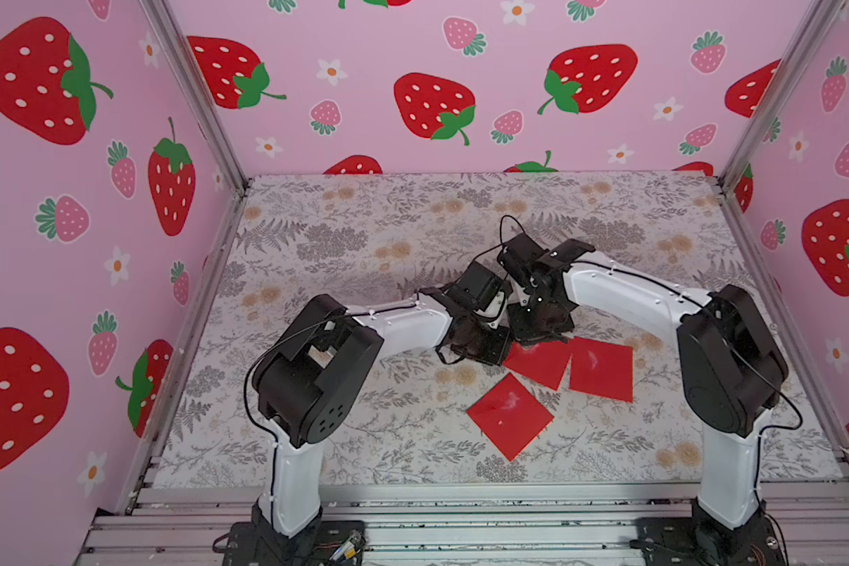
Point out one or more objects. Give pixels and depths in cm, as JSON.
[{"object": "aluminium base rail", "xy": [433, 551], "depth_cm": 76.3}]
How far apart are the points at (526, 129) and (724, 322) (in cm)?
70.5
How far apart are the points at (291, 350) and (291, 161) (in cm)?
78.8
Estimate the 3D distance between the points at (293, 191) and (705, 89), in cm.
94.5
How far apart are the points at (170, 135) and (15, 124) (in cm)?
35.8
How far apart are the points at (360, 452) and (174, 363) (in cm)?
42.8
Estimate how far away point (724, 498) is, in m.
0.621
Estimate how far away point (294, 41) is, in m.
1.000
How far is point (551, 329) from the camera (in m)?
0.822
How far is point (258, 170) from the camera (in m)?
1.243
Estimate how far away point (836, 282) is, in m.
0.918
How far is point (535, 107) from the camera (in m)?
1.126
